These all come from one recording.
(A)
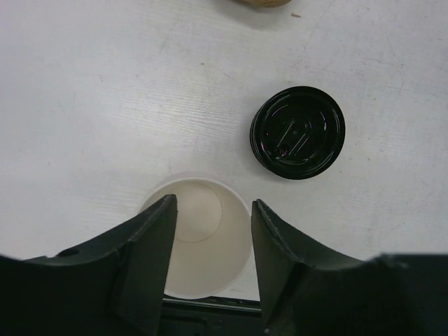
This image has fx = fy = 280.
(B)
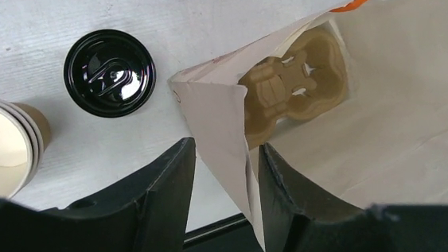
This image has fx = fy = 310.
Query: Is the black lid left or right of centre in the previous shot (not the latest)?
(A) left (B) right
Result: (B)
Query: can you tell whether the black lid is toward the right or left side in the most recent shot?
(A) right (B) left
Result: (B)
